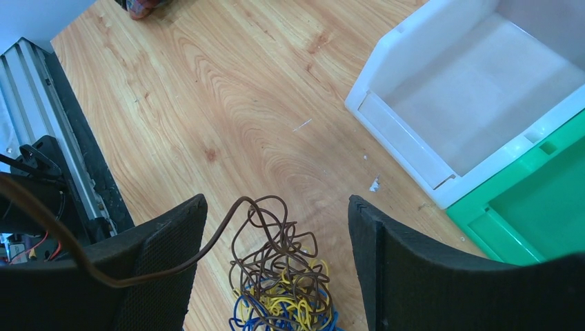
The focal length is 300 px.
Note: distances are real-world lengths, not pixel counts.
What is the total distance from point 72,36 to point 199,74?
0.251 metres

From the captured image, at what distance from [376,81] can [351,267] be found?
0.519ft

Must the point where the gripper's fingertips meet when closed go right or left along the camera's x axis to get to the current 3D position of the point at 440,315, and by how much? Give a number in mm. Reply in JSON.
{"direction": "right", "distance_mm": 37}

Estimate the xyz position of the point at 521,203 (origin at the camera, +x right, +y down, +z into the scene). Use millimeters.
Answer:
(183, 31, 232)

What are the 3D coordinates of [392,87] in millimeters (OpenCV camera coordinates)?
(94, -70, 273)

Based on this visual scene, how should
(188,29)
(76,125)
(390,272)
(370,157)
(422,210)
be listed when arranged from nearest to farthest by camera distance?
(390,272) → (422,210) → (370,157) → (188,29) → (76,125)

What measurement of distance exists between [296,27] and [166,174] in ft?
0.729

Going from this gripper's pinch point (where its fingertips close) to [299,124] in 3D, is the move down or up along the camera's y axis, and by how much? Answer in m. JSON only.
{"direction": "up", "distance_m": 0.060}

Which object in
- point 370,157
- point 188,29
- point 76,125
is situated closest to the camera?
point 370,157

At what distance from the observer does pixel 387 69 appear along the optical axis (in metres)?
0.238

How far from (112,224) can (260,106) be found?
0.232 m

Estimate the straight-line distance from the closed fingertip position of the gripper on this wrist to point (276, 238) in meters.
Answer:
0.139

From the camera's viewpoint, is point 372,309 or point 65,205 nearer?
point 372,309

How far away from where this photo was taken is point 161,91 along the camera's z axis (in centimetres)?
36.7

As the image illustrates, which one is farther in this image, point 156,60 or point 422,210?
point 156,60

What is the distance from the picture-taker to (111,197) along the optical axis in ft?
1.212

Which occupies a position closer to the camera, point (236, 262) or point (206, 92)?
point (236, 262)

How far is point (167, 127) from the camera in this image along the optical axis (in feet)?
1.145

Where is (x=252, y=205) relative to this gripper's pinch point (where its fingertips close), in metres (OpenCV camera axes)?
(-0.030, 0.022, 0.144)

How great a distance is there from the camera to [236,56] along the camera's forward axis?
349mm

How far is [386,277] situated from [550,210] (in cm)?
21.7

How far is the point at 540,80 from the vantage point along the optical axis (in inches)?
9.89

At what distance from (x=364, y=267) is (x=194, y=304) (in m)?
0.227

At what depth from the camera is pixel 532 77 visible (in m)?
0.254

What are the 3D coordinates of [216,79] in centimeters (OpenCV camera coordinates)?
(-8.6, -9.9, 34.8)

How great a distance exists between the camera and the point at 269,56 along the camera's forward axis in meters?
0.336

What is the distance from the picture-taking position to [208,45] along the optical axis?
1.198ft
